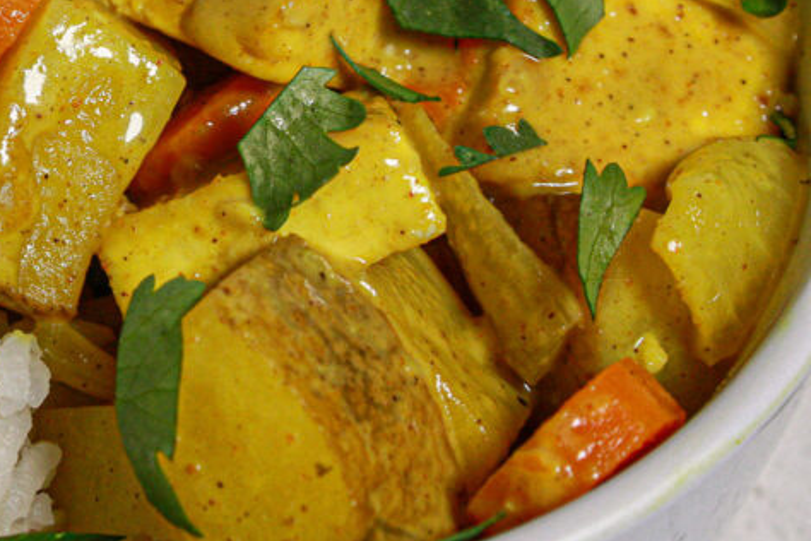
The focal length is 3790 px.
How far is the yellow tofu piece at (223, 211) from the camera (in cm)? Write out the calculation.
Endpoints: (118, 305), (420, 161)
Real span ≈ 3.3 cm
Span in pixels = √((420 - 118)² + (305 - 161)²) = 335 px
Depth = focal length · real span / span in pixels = 3790 · 3.3 / 335 = 37.3 cm
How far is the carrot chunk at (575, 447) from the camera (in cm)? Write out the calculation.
Endpoints: (470, 521), (660, 386)
Real span ≈ 2.2 cm
Span in pixels = √((660 - 470)² + (521 - 386)²) = 233 px
Depth = focal length · real span / span in pixels = 3790 · 2.2 / 233 = 35.8 cm
